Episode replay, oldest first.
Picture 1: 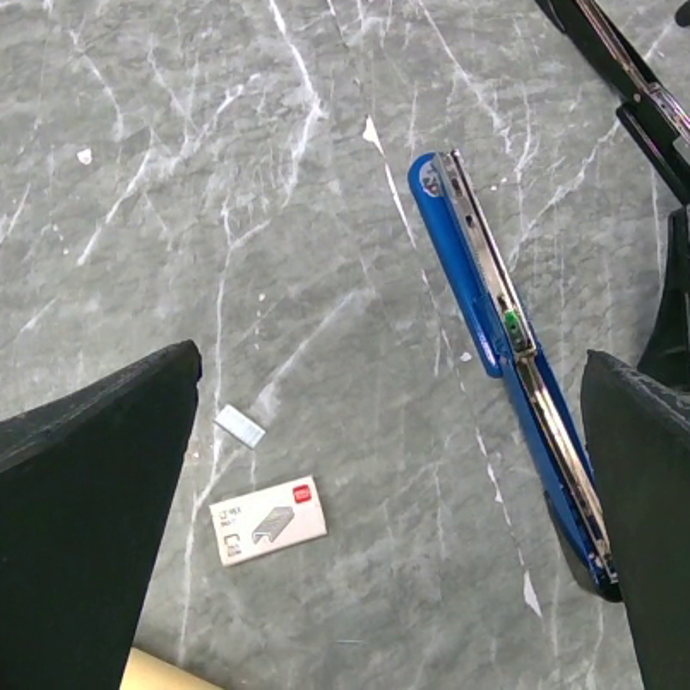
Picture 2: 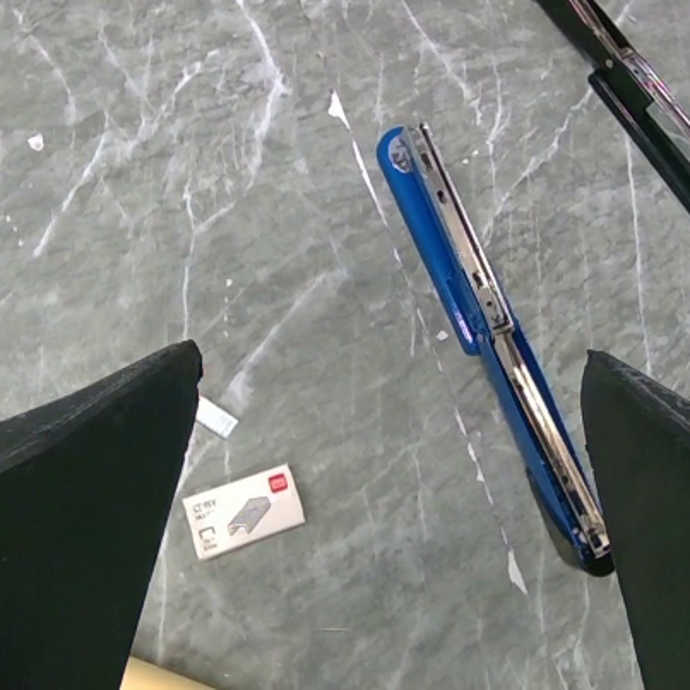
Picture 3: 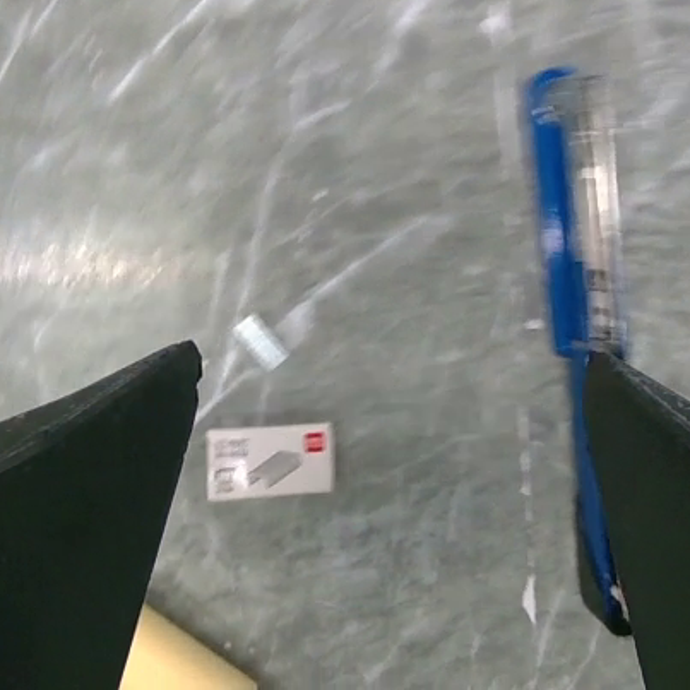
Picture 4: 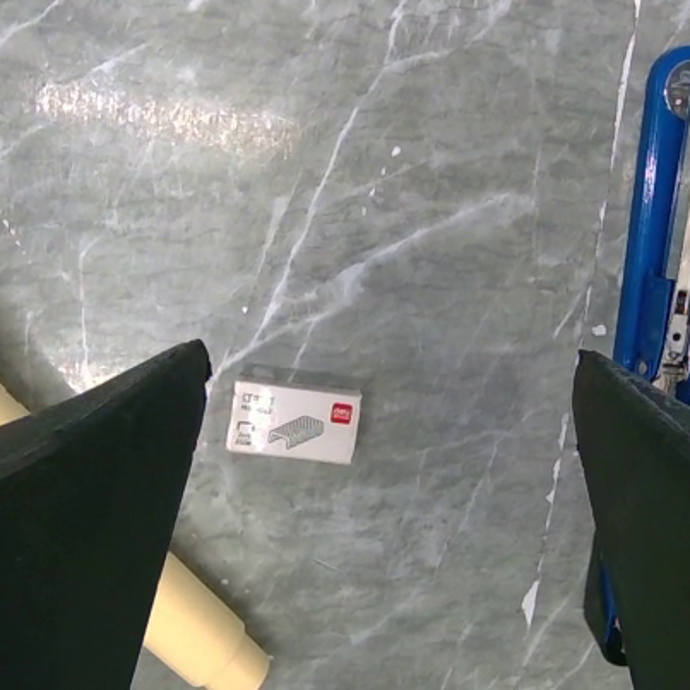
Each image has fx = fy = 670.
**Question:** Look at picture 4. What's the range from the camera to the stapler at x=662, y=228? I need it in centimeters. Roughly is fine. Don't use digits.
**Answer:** thirty-one centimetres

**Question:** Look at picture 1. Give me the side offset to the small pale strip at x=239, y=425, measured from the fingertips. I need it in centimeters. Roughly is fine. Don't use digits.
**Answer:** left by nine centimetres

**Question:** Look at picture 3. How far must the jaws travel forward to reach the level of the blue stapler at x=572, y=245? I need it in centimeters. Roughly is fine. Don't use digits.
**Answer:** fifteen centimetres

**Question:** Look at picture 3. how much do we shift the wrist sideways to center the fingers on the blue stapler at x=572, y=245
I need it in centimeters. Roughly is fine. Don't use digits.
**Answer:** right by eight centimetres

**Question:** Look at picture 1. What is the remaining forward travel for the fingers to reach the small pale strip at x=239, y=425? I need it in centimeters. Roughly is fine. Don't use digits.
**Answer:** nine centimetres

